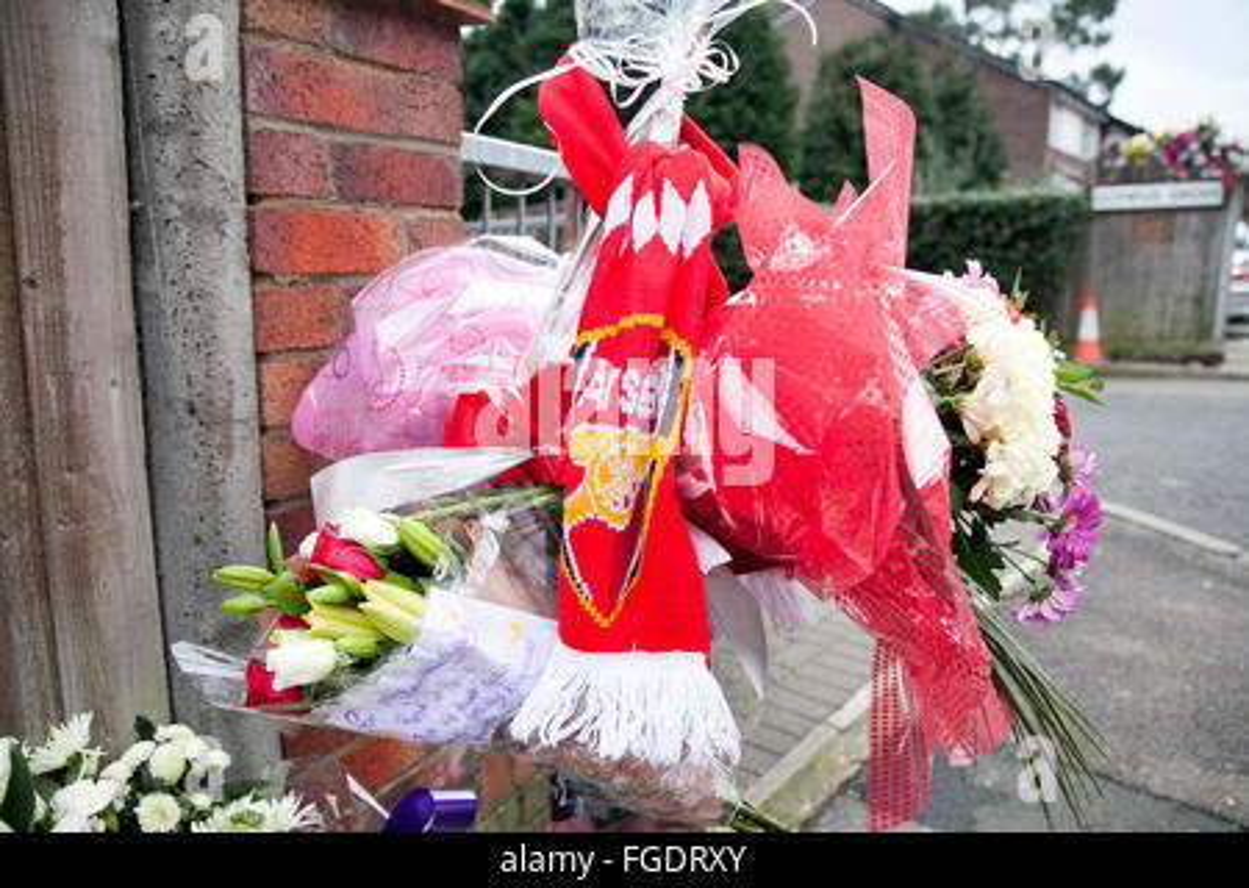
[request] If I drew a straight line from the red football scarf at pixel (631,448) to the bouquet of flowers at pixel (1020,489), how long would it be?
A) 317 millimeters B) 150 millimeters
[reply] A
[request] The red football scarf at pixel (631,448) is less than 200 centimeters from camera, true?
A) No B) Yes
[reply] B
